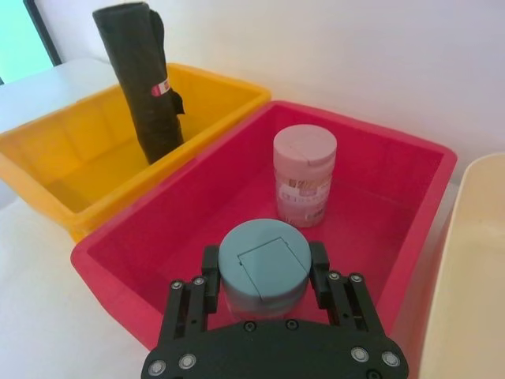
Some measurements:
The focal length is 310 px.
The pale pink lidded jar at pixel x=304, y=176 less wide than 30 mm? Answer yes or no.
no
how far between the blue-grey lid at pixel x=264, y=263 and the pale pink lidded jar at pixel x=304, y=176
around 3.7 in
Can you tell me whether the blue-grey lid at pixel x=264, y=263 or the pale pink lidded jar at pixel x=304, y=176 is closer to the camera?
the blue-grey lid
